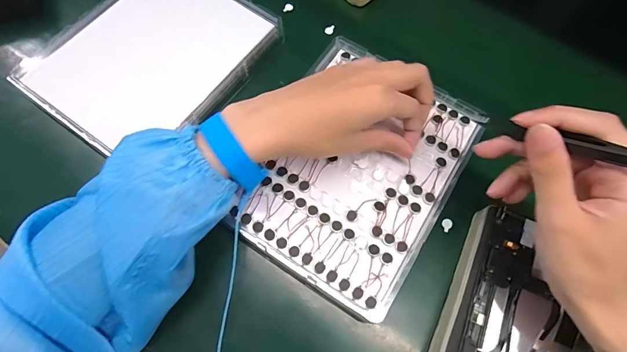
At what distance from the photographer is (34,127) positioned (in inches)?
13.89

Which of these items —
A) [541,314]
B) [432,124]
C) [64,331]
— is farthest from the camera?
[432,124]

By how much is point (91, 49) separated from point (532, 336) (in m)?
0.49

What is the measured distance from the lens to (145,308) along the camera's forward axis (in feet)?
0.81

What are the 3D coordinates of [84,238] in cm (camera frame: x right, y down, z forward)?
(-15.3, 4.2, 23.3)

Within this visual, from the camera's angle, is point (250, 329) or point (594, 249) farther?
point (250, 329)

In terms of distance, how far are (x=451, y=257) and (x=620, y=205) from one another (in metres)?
0.14

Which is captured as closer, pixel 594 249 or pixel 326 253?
pixel 594 249

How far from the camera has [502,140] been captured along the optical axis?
0.25m

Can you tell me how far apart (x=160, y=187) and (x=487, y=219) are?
26.2 cm

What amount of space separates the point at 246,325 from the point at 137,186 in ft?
0.47

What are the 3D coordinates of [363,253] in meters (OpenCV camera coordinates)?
(0.041, 0.064, 0.285)

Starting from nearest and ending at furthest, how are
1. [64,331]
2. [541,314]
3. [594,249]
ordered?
[594,249] → [64,331] → [541,314]

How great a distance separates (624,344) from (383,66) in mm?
239

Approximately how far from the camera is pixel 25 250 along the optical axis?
233 millimetres

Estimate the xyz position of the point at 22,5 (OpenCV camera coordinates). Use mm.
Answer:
(-309, -181, 371)

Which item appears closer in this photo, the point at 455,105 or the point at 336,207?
the point at 336,207

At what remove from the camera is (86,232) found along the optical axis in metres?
0.23

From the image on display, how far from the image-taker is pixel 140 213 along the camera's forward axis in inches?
8.75

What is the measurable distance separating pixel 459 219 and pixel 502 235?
0.04 meters

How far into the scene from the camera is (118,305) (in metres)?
0.23

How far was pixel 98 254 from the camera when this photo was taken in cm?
23.1

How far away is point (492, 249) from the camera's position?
28.8 cm
